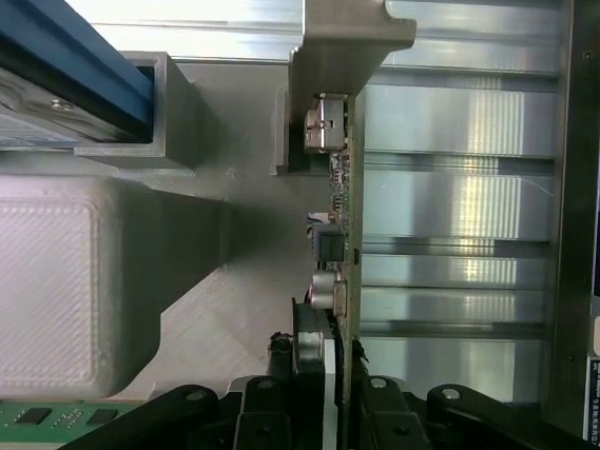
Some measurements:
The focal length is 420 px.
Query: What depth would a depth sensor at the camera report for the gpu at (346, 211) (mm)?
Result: 119 millimetres
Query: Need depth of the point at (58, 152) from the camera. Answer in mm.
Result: 180 millimetres
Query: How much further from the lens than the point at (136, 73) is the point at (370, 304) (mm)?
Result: 62 millimetres
